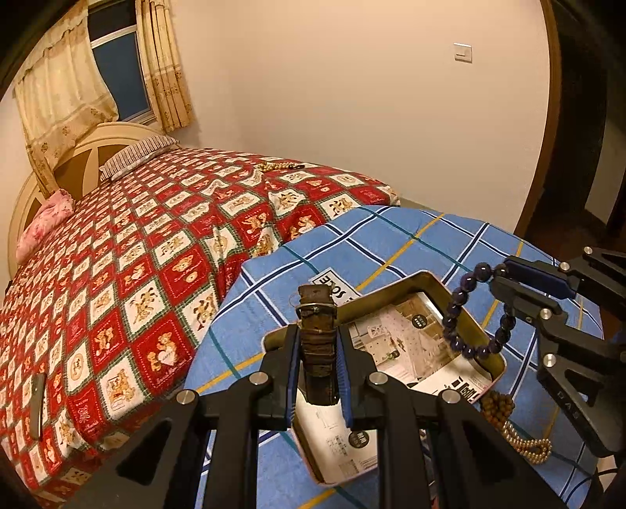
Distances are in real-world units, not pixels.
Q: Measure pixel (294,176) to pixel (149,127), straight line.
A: approx 163.9 cm
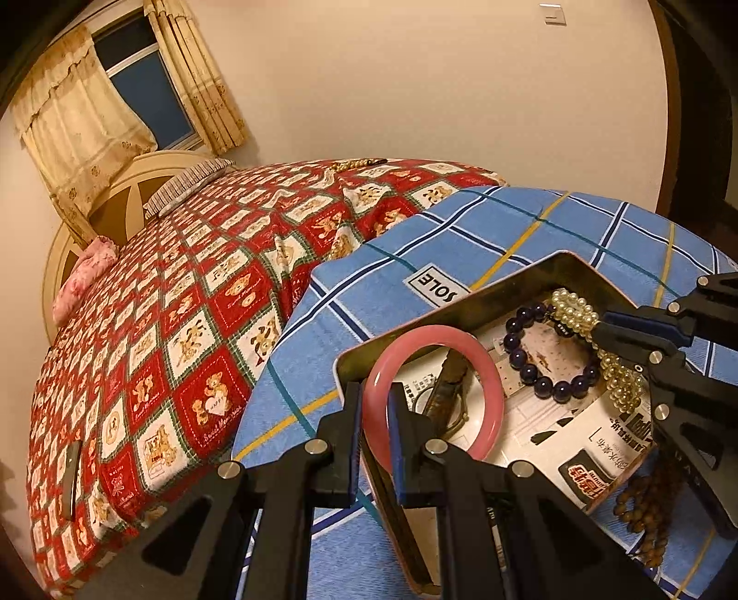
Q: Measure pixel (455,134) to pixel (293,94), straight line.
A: approx 95.5 cm
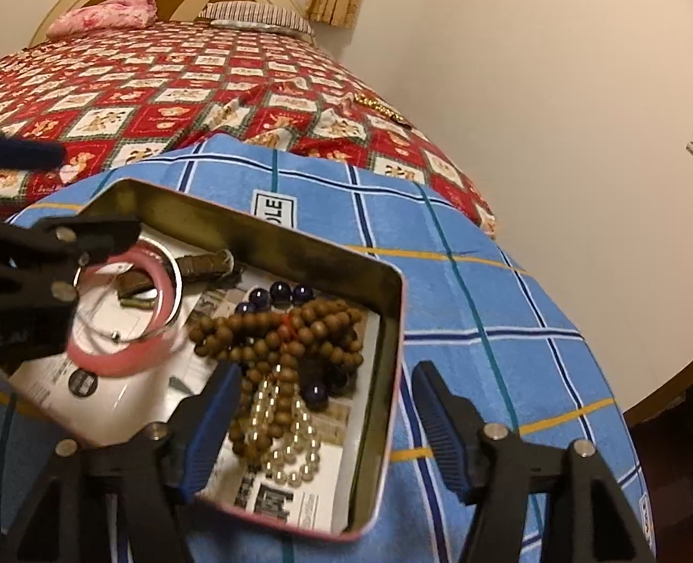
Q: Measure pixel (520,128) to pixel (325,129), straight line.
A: approx 85.2 cm
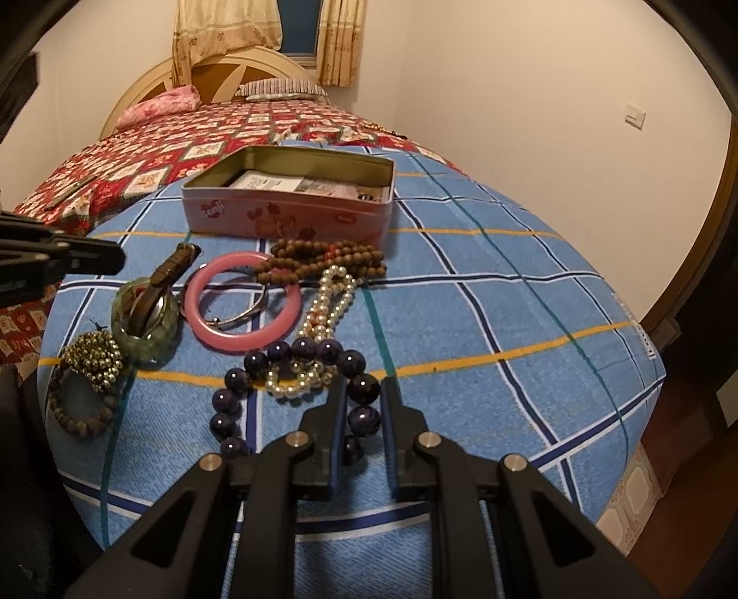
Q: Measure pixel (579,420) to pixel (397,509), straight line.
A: approx 11.2 cm
